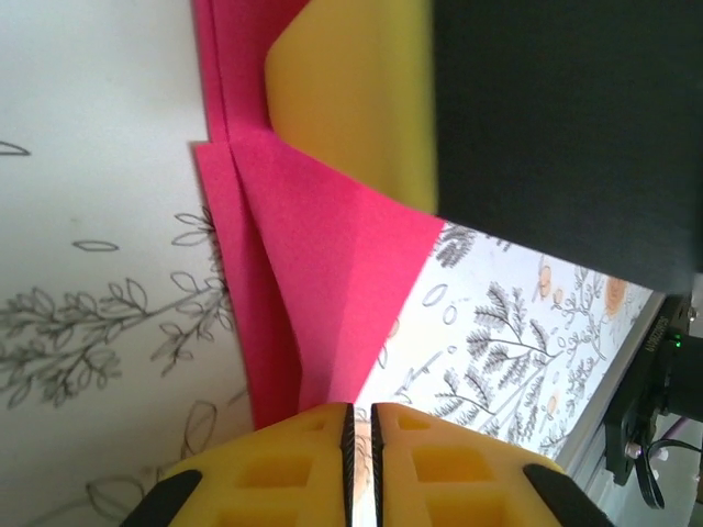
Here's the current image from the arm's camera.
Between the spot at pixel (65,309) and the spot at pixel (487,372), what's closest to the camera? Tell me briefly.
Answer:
The spot at pixel (65,309) is nearer the lens.
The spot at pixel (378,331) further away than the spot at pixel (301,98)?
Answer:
Yes
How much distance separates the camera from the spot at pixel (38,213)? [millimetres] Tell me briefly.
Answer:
About 58 millimetres.
